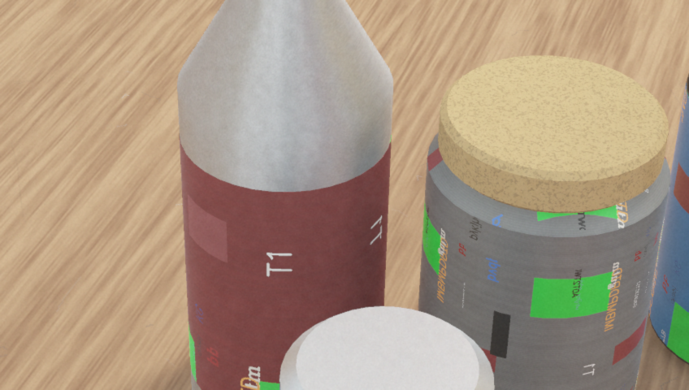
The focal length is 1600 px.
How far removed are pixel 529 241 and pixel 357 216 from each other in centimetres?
6.1

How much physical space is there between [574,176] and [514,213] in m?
0.022

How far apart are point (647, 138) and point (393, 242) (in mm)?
193

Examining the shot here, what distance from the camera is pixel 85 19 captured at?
31.49 inches

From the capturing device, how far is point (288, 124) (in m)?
0.479

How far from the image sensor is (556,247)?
47.5 centimetres

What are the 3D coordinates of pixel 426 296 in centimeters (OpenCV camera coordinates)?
(2.7, 3.3, 52.0)

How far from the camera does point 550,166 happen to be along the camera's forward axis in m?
0.467

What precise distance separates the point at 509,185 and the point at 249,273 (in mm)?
93

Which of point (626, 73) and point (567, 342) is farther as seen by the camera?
point (626, 73)

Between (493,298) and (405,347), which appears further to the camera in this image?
(493,298)

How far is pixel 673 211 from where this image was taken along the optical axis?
22.67 inches

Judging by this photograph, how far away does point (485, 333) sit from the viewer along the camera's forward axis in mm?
501

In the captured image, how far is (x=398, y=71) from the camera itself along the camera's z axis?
765mm

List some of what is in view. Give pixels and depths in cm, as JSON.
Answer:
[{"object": "jar", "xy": [546, 220], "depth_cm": 47.3}]

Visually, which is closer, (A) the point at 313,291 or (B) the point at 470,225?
(B) the point at 470,225

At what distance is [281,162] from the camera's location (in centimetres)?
48.4

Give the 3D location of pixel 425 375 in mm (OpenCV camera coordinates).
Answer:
(20, 44, 391)
